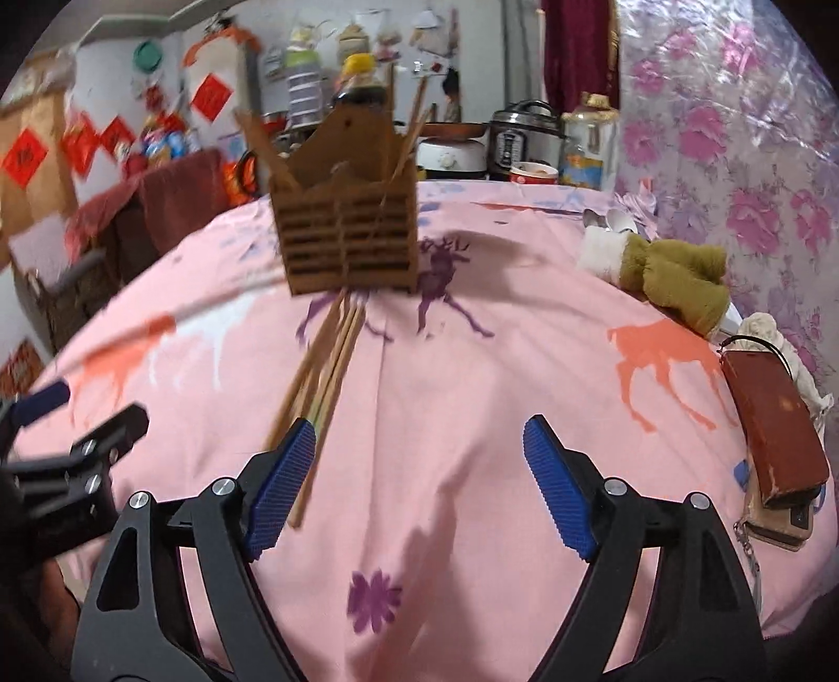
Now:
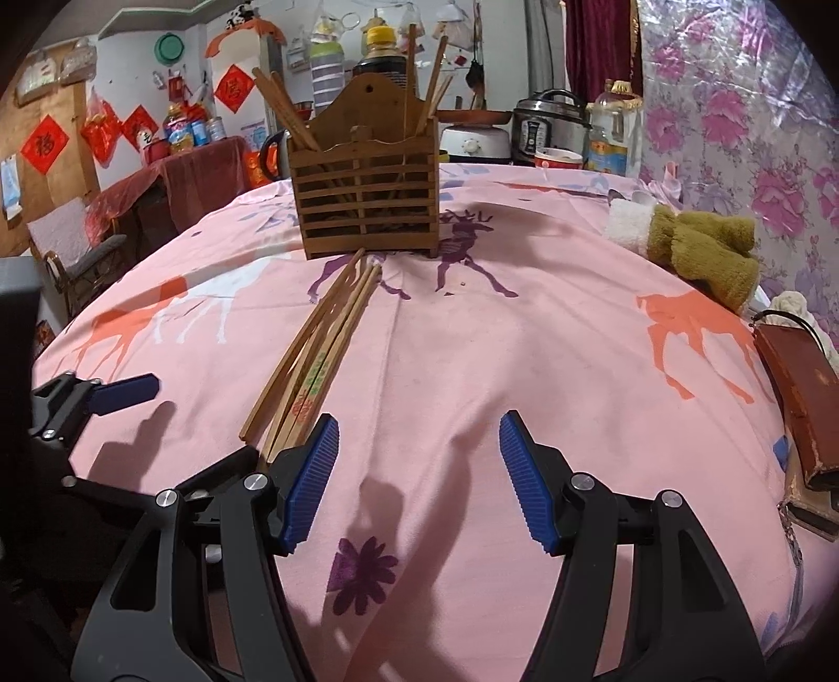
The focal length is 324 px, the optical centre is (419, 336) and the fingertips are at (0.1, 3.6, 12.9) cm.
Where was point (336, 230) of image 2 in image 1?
[320, 268]
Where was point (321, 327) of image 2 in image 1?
[313, 374]
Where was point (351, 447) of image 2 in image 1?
[351, 495]
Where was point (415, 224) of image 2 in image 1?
[395, 263]
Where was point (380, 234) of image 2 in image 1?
[362, 272]
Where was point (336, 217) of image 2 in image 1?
[319, 256]
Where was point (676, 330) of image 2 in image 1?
[644, 363]
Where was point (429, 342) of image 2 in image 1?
[414, 389]
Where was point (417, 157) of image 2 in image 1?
[397, 198]
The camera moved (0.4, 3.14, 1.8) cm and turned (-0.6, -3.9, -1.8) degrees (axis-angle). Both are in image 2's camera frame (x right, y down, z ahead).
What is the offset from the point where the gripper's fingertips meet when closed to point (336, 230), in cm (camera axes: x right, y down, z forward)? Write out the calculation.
Match in image 1: (320, 268)
Lens distortion: too large to triangulate
Estimated depth ≈ 31.3 cm
Right of the camera ≈ -8.5 cm
Down from the camera ≈ -10.9 cm
From the fingertips = (right, down, depth) - fingertips = (-8.5, -10.9, 31.3) - (0.1, 3.6, 12.9) = (-8.6, -14.5, 18.4) cm
Between the fingers? no
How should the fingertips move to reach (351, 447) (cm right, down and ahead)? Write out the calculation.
Match in image 1: (351, 495)
Lens distortion: too large to triangulate
Estimated depth ≈ 14.9 cm
Right of the camera ≈ -3.4 cm
Down from the camera ≈ 5.4 cm
From the fingertips = (right, down, depth) - fingertips = (-3.4, 5.4, 14.9) - (0.1, 3.6, 12.9) = (-3.5, 1.8, 2.0) cm
Between the fingers? no
